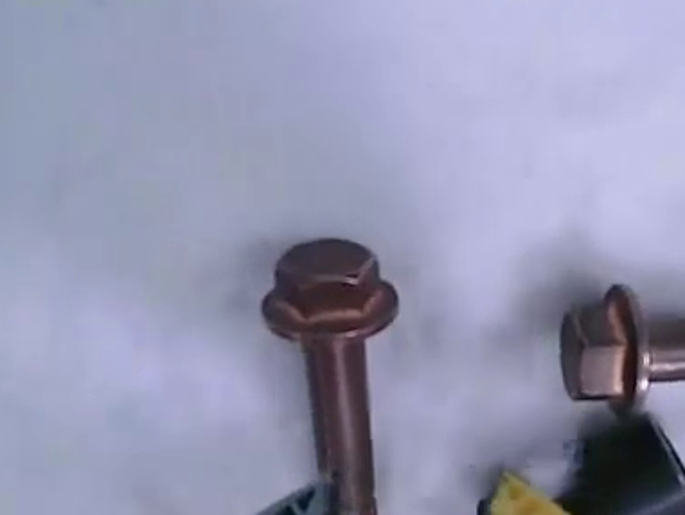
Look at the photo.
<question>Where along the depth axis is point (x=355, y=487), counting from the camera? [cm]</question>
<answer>14 centimeters</answer>
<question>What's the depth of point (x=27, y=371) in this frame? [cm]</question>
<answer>15 centimeters</answer>
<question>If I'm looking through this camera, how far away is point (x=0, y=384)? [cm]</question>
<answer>15 centimeters</answer>
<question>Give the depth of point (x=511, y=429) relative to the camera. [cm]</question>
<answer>14 centimeters</answer>
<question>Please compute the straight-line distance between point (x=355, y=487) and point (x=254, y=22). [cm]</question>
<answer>8 centimeters</answer>
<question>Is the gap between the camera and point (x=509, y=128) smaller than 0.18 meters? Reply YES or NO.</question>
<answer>YES</answer>
